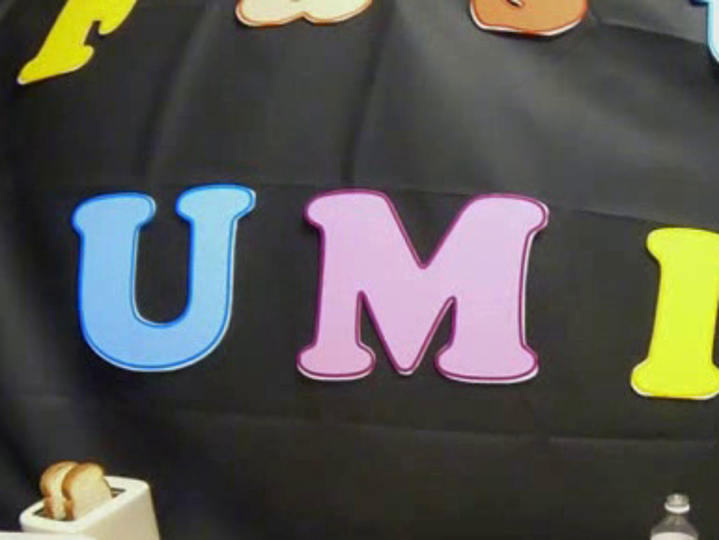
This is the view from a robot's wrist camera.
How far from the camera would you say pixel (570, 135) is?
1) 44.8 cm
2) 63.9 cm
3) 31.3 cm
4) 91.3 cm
4)
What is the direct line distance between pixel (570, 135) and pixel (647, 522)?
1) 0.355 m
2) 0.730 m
2)
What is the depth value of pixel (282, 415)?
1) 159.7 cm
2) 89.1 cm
2)
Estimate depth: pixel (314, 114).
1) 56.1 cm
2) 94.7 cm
2)
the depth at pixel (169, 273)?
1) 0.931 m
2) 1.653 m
1)
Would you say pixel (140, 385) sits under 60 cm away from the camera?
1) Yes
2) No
2)
